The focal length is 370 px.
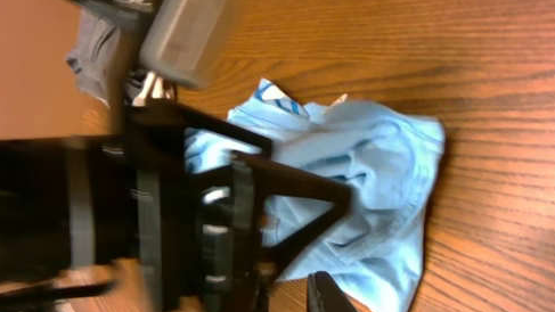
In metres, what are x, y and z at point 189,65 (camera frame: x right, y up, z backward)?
(-0.035, 0.036, -0.148)

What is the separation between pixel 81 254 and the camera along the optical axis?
5.70 inches

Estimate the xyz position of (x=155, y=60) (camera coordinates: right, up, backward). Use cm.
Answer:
(-4.6, 3.6, -14.0)

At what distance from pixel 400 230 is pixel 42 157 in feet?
0.73

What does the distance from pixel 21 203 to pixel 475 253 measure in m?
0.26

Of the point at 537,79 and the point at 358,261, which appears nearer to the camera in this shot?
the point at 537,79

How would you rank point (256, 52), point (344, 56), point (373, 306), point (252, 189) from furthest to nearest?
1. point (256, 52)
2. point (344, 56)
3. point (373, 306)
4. point (252, 189)

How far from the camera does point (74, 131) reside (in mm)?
885

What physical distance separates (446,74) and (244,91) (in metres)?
0.24

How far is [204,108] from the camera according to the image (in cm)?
50.9

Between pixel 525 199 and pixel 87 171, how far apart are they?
250mm

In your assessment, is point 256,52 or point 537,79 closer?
point 537,79

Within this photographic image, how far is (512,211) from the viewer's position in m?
0.24

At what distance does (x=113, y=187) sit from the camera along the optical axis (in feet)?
0.48

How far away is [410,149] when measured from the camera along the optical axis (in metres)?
0.26

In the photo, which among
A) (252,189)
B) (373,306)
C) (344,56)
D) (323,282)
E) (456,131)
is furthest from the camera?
(344,56)

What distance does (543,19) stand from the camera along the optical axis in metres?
0.23

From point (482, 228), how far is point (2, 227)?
0.870ft

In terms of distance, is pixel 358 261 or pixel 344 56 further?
pixel 344 56

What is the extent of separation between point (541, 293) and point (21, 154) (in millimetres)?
284

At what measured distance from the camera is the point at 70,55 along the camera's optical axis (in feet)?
2.15

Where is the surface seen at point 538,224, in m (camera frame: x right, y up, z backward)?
(0.164, -0.043, -0.226)

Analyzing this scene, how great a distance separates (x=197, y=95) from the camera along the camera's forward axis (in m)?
0.52
